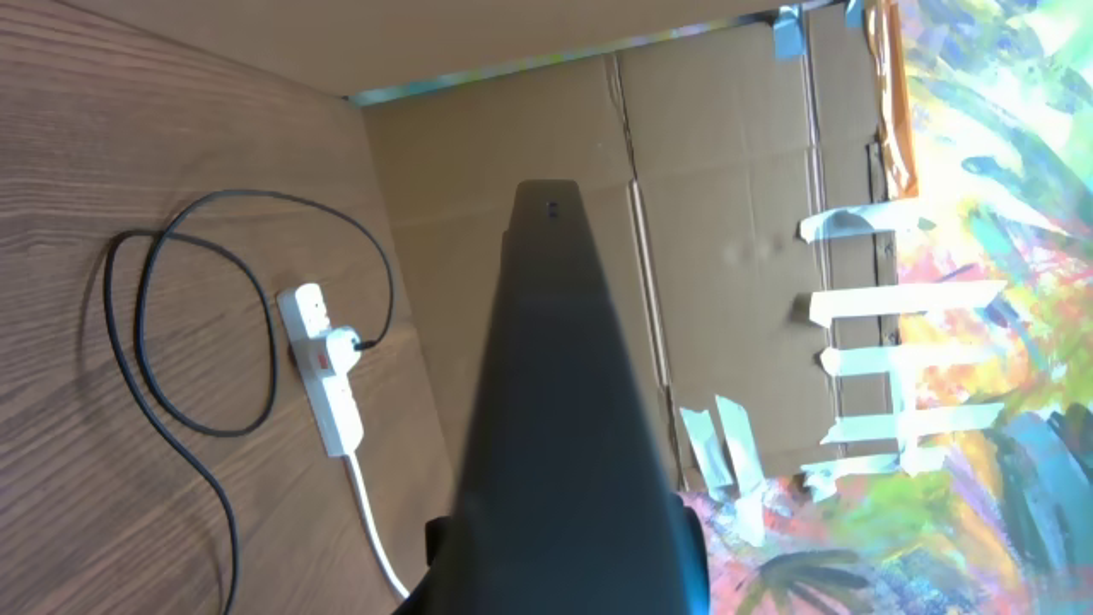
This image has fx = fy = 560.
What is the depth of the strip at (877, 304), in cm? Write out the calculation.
Physical size ≈ 31.4 cm
Endpoints: (809, 310), (996, 294)
Size in pixels = √((996 - 809)² + (310 - 294)²) = 188 px
Depth = focal length × physical size / size in pixels = 560 × 31.4 / 188 = 93.5 cm
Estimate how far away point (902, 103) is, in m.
0.89
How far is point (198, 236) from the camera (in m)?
0.51
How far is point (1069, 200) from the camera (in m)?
0.90
